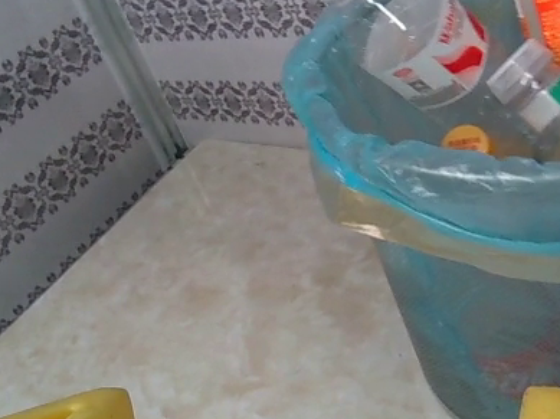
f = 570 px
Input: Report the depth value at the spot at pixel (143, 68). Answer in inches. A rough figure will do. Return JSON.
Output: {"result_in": 34}
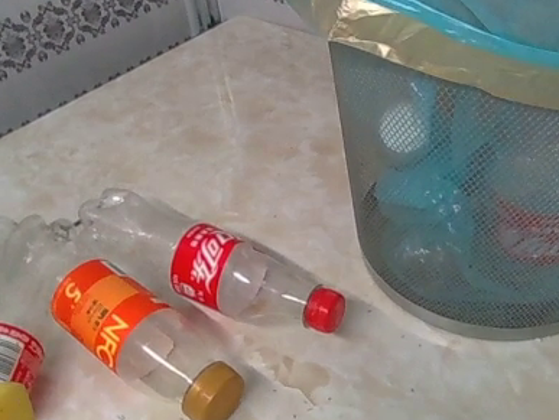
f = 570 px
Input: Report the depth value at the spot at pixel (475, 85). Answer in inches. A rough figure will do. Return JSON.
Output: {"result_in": 10}
